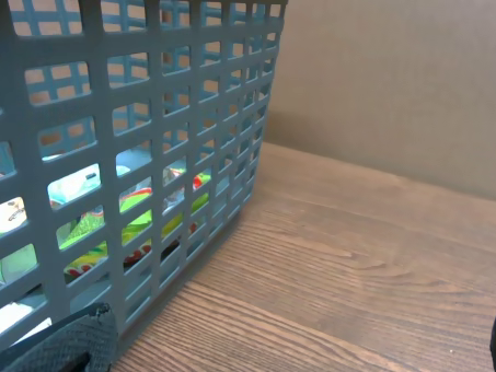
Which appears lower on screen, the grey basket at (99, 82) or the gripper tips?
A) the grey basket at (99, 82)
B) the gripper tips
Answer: B) the gripper tips
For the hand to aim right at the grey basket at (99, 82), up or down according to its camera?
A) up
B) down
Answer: A) up
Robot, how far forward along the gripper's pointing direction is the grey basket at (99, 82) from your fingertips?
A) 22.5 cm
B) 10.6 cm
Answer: B) 10.6 cm
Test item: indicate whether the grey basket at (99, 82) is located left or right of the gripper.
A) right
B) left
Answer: B) left
